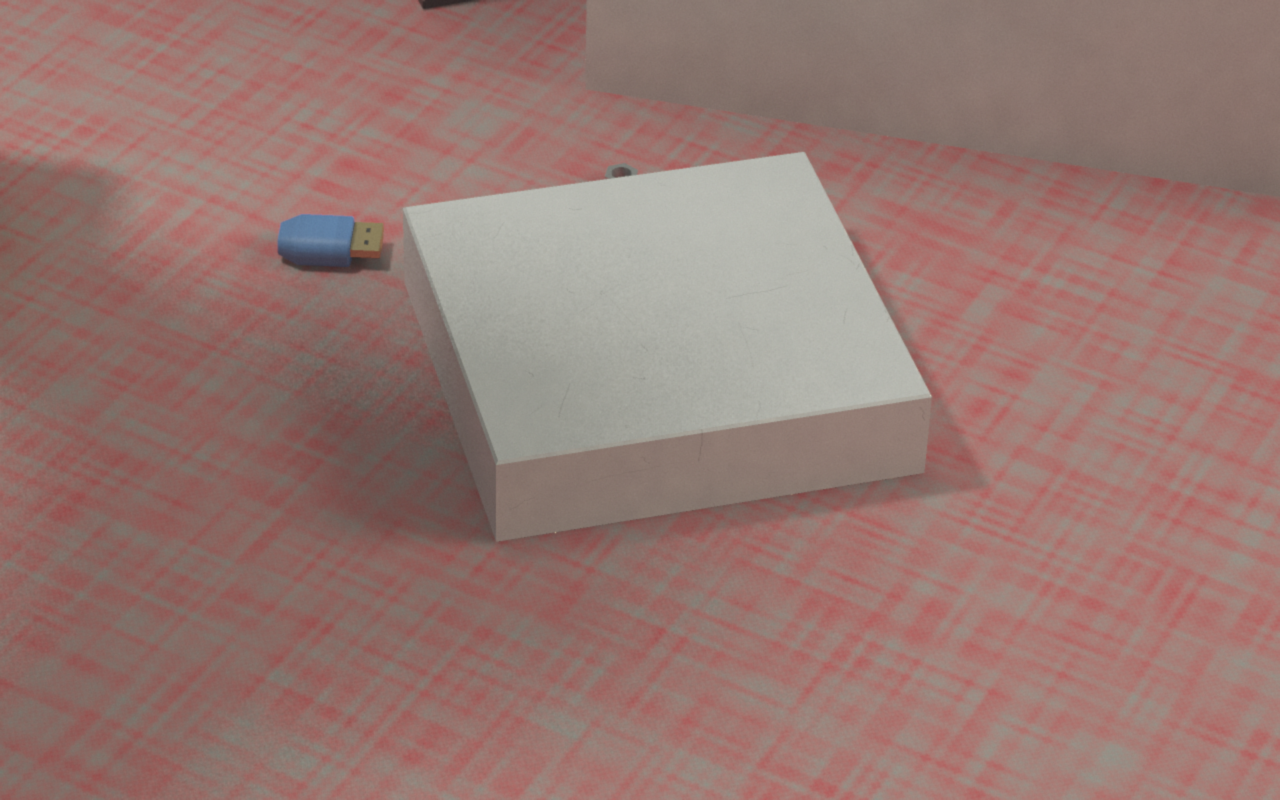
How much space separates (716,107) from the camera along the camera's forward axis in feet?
3.726

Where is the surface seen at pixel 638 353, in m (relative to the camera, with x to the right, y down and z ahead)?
(0.000, -0.013, 0.992)

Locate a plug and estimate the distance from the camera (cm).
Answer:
(328, 240), 106.1 cm

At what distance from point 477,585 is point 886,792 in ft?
0.430

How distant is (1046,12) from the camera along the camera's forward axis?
1085mm

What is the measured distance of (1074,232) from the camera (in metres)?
1.090

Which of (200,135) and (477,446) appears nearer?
(477,446)

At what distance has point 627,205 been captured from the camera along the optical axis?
1.045 meters

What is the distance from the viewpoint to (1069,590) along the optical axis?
3.161 ft

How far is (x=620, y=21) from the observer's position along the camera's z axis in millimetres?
1123

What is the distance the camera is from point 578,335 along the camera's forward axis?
99.7 cm

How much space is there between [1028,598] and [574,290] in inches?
6.30

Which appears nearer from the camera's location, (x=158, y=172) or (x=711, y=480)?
(x=711, y=480)

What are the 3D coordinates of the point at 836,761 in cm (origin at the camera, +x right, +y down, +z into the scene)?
(5.1, 9.3, 91.1)

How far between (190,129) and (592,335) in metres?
0.191

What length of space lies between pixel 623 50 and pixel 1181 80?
0.178m

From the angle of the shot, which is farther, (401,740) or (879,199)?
(879,199)

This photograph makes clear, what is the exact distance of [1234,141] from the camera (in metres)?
1.098
